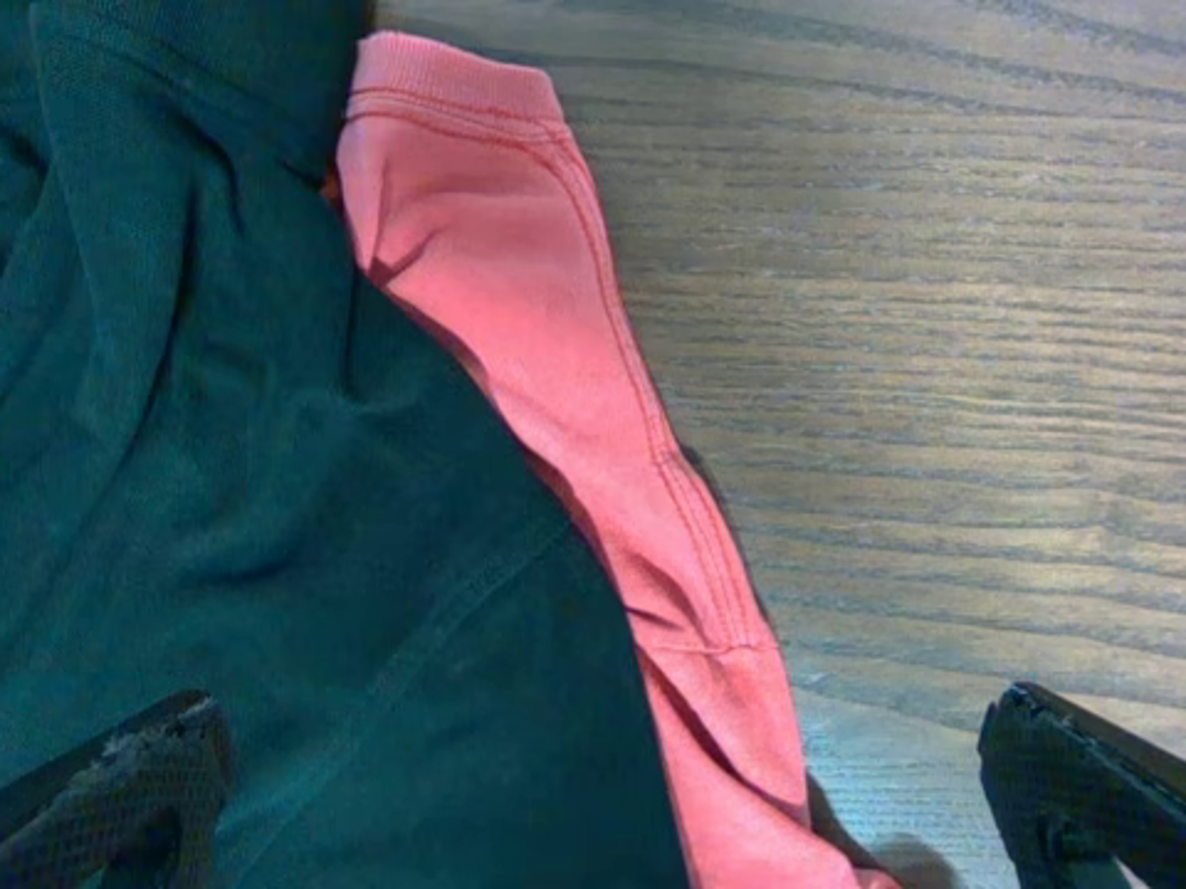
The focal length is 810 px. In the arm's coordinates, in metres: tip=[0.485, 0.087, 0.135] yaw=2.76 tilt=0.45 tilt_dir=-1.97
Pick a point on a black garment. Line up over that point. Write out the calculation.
Black garment: pixel (171, 480)
Spot straight below the gripper: (600, 566)
Gap right in the picture ~ -0.120 m
Gap up in the picture ~ 0.022 m
Picture right, in the arm's axes = (cos(yaw), sin(yaw)) = (cos(2.76), sin(2.76)) = (-0.928, 0.372)
Picture up, in the arm's axes = (-sin(yaw), cos(yaw)) = (-0.372, -0.928)
Move = gap right * picture right + gap up * picture up = -0.120 * (-0.928, 0.372) + 0.022 * (-0.372, -0.928) = (0.103, -0.065) m
New position = tip + move = (0.485, 0.087) + (0.103, -0.065) = (0.588, 0.022) m
Distance to move = sqrt(0.103**2 + (-0.065)**2) = 0.122 m
Already lined up (within 0.02 m)? 0.122 >= 0.02, so no
